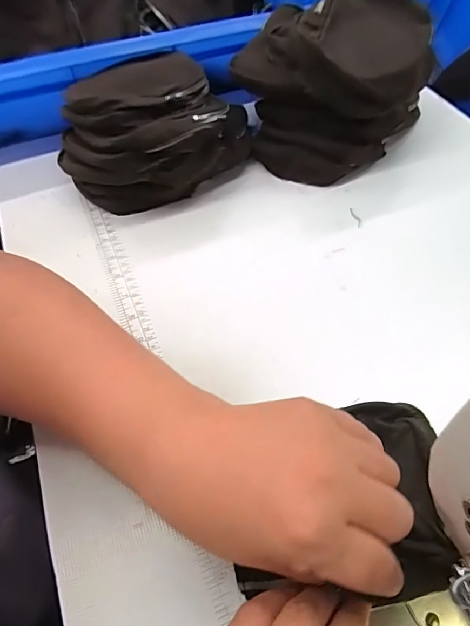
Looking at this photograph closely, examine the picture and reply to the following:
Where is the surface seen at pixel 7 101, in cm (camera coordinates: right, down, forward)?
(-23.7, -22.4, 50.4)

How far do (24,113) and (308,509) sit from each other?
1.753 ft

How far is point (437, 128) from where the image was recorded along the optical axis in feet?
1.64

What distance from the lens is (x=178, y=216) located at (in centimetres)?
43.9

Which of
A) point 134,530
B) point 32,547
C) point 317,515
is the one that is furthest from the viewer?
point 32,547

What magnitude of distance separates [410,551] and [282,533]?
10.4 cm

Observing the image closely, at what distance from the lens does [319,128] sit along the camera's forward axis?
0.45 metres

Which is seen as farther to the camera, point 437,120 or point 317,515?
point 437,120

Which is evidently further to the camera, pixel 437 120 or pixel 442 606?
pixel 437 120

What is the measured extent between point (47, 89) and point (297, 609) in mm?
536

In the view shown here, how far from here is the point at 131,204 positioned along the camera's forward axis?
441mm

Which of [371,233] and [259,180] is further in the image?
[259,180]

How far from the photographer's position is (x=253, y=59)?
0.47 m

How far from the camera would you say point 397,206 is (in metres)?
0.42

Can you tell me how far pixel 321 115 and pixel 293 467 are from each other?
383mm

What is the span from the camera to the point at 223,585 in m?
0.24

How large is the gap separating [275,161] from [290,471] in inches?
14.52

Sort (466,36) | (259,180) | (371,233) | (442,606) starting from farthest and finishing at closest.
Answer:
(466,36) > (259,180) > (371,233) > (442,606)

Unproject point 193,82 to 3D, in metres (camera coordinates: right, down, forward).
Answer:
(-0.037, -0.229, 0.452)

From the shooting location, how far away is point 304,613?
183 millimetres

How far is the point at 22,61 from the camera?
474mm

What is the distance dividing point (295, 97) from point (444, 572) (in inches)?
17.07

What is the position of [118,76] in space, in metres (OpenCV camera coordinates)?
(-0.117, -0.245, 0.482)
